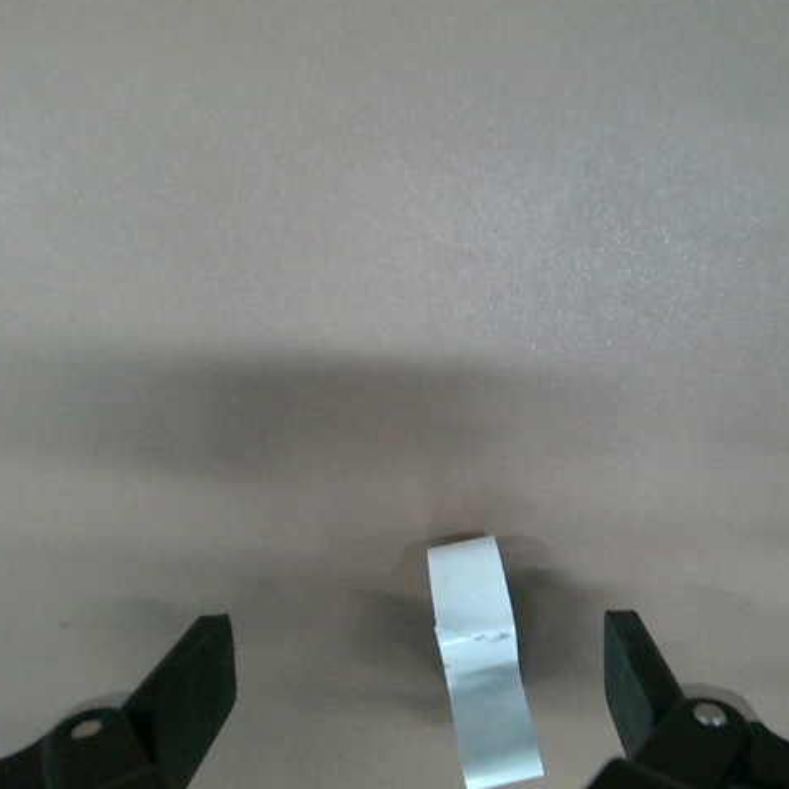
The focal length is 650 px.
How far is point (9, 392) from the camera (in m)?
0.164
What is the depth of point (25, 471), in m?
0.166
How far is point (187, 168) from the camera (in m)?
0.159
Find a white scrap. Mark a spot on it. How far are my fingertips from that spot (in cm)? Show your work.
Where the fingertips would meet: at (419, 626), depth: about 16.4 cm
White scrap: at (481, 681), depth: about 15.2 cm
Forward = object depth - fingertip depth = 15.2 - 16.4 = -1.2 cm
Right of the fingertips: about 1.6 cm
Down from the fingertips: about 0.9 cm
Total distance = sqrt(forward^2 + right^2 + down^2) = sqrt((-1.2)^2 + 1.6^2 + 0.9^2) = 2.2 cm
